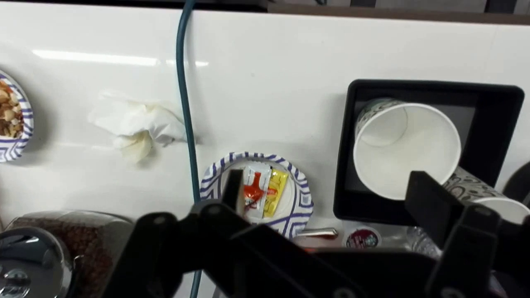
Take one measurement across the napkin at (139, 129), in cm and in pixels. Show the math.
Actual size ≈ 12.5 cm
Edges: (88, 119), (186, 139)
Size in the image = √((186 - 88)² + (139 - 119)²) = 100 px
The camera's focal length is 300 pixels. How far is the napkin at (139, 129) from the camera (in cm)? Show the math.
Depth = focal length × actual size / size in the image = 300 × 12.5 / 100 = 37.5 cm
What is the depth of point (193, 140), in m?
0.38
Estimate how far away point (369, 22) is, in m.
0.34
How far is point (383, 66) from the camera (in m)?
0.35
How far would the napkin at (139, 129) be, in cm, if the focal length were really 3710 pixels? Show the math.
Depth = focal length × actual size / size in the image = 3710 × 12.5 / 100 = 463.8 cm
